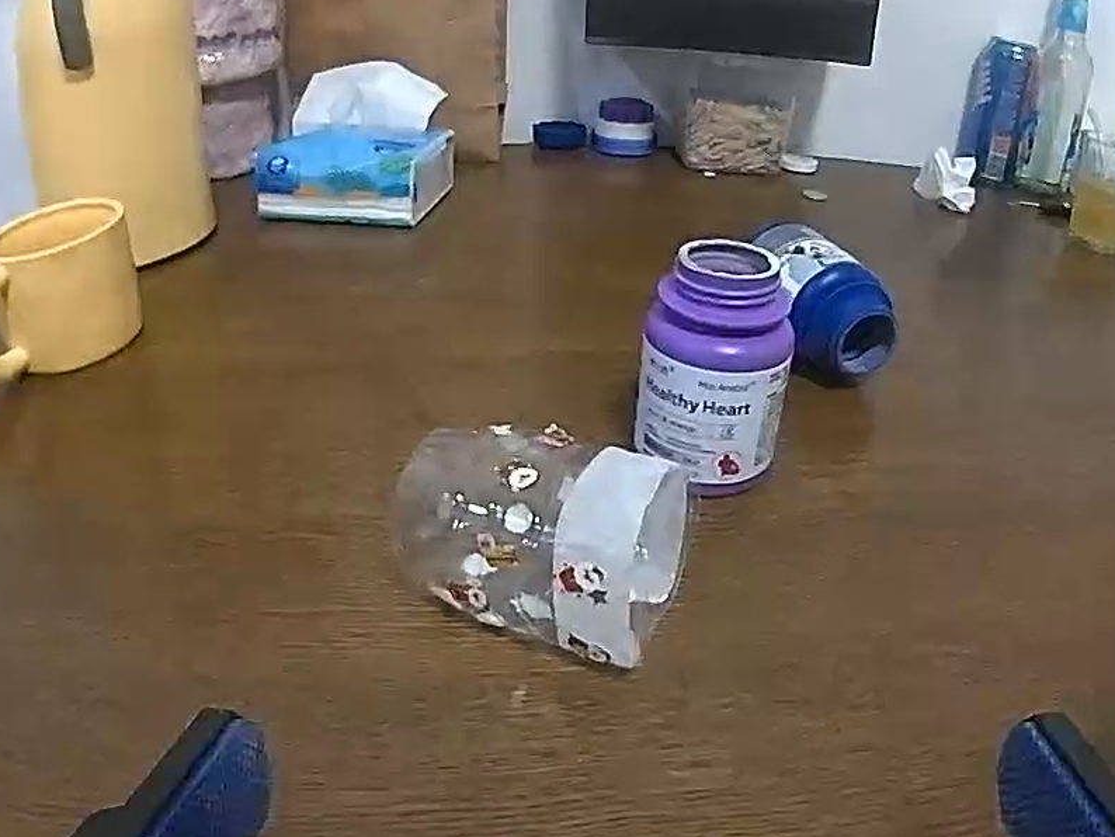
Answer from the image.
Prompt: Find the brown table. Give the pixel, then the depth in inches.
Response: column 777, row 739, 10.7 inches

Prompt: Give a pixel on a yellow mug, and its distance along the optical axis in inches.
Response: column 51, row 290, 15.5 inches

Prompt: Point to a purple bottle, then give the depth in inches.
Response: column 715, row 370, 13.2 inches

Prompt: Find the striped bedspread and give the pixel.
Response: not found

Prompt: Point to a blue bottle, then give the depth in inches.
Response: column 822, row 301, 17.0 inches

